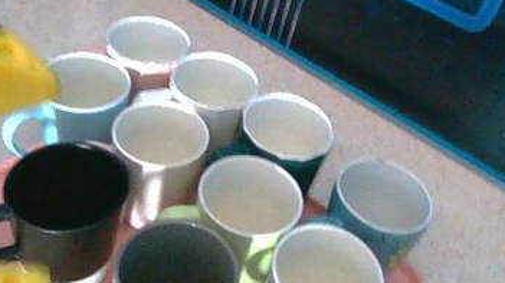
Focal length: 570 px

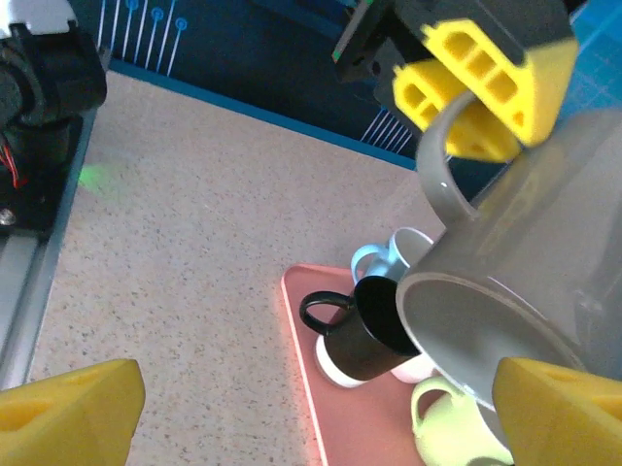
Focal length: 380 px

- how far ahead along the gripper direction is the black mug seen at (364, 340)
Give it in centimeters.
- 19.5 centimeters
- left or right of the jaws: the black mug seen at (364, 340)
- right
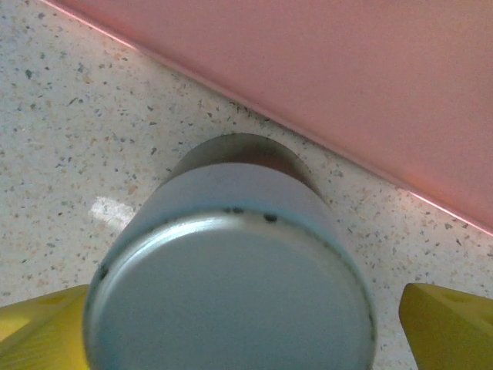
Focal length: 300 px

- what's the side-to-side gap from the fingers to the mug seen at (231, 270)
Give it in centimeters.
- left 0.5 centimeters
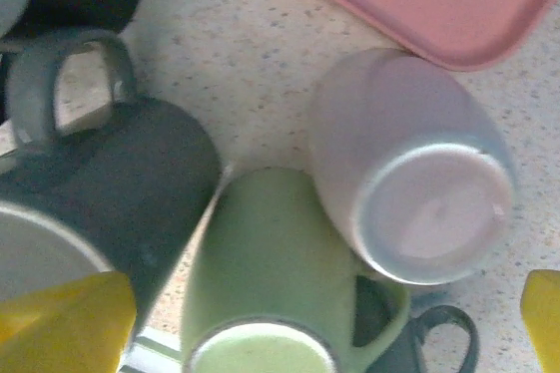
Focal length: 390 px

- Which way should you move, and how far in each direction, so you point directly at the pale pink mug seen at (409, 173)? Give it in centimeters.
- right 2.5 centimeters, then up 1.4 centimeters
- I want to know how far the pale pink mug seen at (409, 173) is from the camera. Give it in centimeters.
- 11.6 centimeters
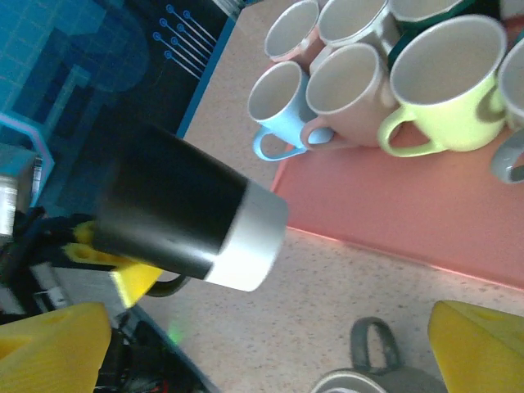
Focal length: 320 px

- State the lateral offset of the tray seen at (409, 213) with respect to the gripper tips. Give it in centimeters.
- right 14.9 centimeters
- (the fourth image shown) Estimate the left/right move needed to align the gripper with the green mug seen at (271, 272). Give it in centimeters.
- left 2.0 centimeters
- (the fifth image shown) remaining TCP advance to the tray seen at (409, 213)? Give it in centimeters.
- 22.2 centimeters
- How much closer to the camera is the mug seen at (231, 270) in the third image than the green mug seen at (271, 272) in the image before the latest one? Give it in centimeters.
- 8.2 centimeters
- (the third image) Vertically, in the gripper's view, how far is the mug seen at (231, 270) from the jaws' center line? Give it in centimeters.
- up 2.8 centimeters
